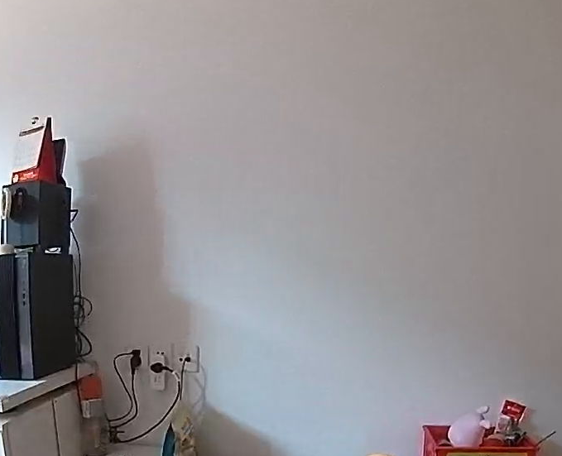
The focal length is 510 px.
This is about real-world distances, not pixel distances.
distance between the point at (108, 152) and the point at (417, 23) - 114.7 cm.
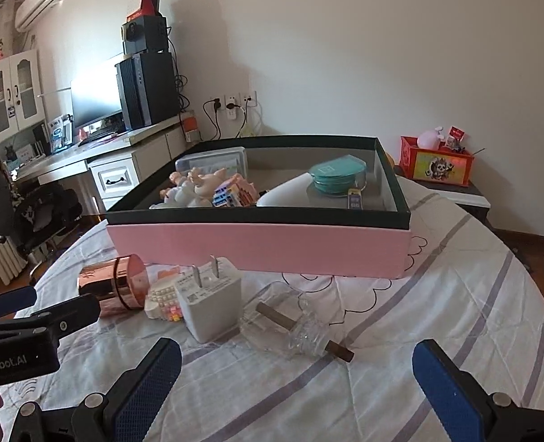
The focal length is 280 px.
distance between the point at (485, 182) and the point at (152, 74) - 180.9 cm.
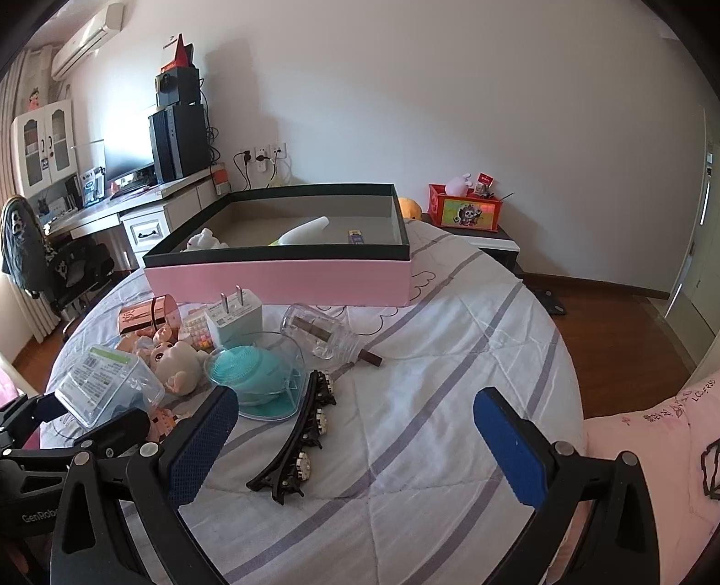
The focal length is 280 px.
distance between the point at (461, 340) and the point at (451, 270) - 11.2 cm.
